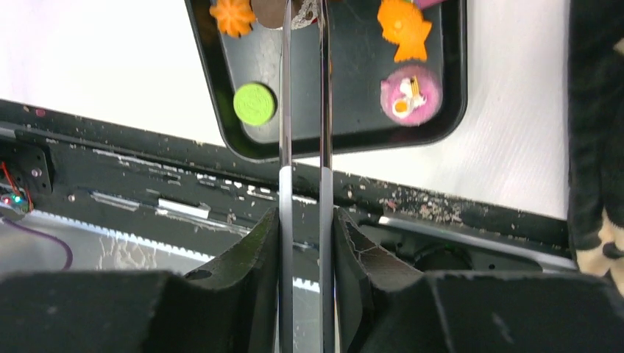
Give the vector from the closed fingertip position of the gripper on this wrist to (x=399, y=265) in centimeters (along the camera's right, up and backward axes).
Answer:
(2.5, -0.6, 6.7)

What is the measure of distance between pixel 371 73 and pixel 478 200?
0.173 metres

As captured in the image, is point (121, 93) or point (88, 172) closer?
point (121, 93)

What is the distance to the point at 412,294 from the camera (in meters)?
0.040

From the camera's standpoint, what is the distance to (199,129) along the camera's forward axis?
0.365 meters

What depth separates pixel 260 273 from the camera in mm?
77

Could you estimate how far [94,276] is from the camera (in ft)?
0.114

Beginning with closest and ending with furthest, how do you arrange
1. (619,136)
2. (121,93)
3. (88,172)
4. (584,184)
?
(619,136), (584,184), (121,93), (88,172)

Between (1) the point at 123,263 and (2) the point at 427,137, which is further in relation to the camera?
(1) the point at 123,263

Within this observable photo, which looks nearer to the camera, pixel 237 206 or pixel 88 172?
pixel 237 206

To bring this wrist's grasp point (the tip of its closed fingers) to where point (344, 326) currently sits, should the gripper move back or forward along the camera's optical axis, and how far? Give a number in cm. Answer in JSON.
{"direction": "back", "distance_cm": 5.8}

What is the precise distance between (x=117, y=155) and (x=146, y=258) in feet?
0.498

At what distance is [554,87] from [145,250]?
511 mm

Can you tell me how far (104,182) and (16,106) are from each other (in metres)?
0.148

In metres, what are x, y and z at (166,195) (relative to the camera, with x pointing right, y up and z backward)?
(-0.184, -0.022, -0.405)

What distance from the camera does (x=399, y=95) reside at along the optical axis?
27.9 centimetres

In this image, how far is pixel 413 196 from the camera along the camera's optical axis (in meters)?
0.360

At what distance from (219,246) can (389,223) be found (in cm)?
21.9

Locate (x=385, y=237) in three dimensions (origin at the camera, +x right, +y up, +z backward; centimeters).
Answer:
(8.4, -6.8, -35.7)

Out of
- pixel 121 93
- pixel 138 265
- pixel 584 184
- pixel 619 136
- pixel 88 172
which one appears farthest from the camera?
pixel 138 265

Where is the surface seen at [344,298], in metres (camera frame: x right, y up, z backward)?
(0.009, -0.033, -0.088)

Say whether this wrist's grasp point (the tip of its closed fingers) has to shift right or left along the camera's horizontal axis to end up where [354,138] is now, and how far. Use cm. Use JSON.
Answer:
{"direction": "right", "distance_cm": 4.6}

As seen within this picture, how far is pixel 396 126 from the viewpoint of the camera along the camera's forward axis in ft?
1.043

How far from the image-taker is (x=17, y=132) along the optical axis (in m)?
0.418

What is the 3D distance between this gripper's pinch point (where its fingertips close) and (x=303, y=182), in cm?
23.0

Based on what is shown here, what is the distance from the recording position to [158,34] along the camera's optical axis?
334 millimetres

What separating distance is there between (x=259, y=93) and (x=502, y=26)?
230 mm
